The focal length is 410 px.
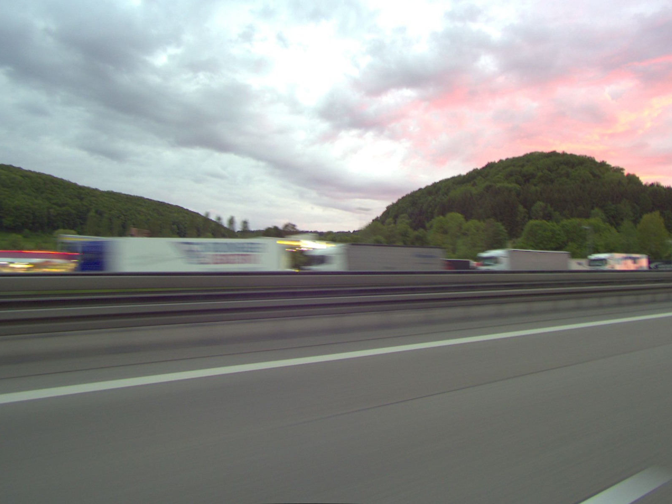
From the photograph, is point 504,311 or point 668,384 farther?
point 504,311

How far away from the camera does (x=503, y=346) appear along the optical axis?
25.2 feet

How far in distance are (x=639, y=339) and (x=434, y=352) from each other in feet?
15.3

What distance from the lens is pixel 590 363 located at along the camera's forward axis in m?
6.47

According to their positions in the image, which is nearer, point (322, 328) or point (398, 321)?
point (322, 328)

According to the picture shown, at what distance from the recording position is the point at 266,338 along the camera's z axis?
779 cm

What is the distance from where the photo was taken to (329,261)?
38.3m

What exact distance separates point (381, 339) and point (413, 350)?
1053mm

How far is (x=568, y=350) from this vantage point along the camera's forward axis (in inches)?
293

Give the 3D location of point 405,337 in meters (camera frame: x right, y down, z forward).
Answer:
(1.35, 1.62, 8.21)

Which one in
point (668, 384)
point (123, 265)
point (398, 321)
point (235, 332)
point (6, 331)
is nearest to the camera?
point (6, 331)

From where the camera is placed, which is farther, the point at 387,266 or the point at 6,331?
the point at 387,266

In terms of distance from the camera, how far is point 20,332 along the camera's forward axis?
16.9ft

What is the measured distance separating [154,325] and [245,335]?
2127 millimetres

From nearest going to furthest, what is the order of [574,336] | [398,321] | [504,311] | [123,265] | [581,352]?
[581,352]
[574,336]
[398,321]
[504,311]
[123,265]

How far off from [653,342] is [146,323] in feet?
30.7

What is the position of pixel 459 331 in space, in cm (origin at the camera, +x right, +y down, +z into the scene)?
(270, 168, 925)

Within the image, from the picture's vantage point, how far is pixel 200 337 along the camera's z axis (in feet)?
25.2

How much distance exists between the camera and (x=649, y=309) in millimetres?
14469

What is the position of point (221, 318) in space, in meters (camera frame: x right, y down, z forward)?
(-1.87, 1.05, 6.65)

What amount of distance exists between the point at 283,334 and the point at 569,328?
672 cm

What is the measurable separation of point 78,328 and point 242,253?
2893 cm

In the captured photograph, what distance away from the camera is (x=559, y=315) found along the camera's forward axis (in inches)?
487
